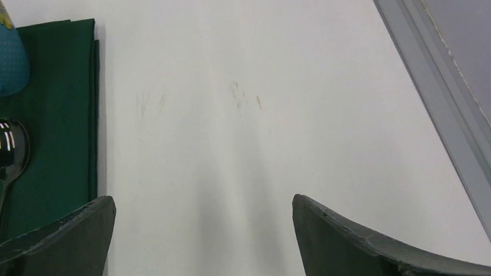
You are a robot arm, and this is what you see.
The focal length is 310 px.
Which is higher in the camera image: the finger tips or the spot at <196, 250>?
In the camera image, the finger tips appear higher than the spot at <196, 250>.

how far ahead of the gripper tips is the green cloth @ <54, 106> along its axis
Something like 5.7 inches.

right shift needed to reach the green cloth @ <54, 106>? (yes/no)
no

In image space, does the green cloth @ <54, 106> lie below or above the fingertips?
In the photo, the green cloth @ <54, 106> is above the fingertips.

